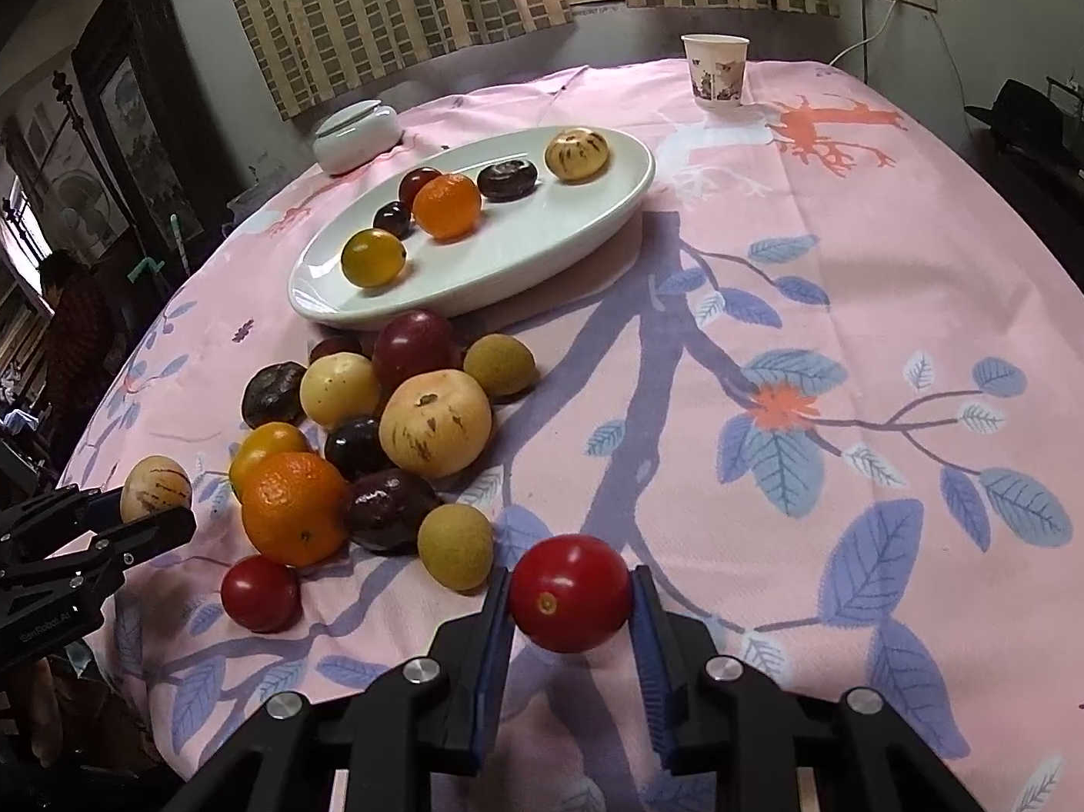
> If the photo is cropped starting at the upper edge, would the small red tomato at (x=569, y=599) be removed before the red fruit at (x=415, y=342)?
No.
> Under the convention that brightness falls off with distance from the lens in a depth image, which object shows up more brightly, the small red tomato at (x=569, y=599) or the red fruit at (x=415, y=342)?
The small red tomato.
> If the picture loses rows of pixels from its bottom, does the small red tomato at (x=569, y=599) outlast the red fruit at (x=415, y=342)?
No.
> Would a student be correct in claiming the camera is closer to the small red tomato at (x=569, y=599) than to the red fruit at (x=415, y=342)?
Yes.
